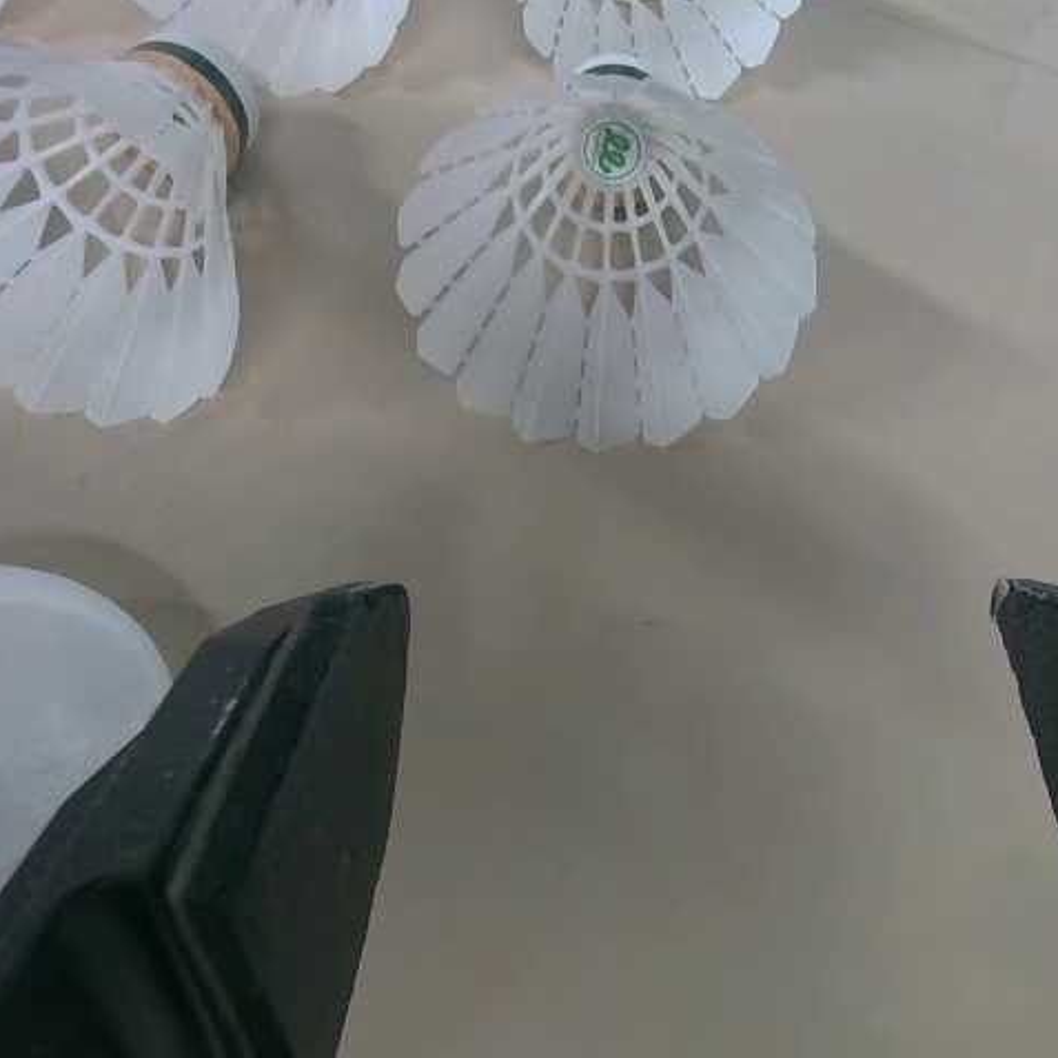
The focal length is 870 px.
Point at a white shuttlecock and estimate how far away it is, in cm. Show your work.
Location: (608, 269)
Edges: (419, 349), (789, 182)
Size in pixels = sqrt((789 - 419)**2 + (349 - 182)**2) = 406 px
Physical size ~ 7.9 cm
Depth = focal length * physical size / size in pixels = 870 * 7.9 / 406 = 16.9 cm
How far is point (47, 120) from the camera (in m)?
0.156
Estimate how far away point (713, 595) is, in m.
0.139
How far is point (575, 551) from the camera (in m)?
0.142
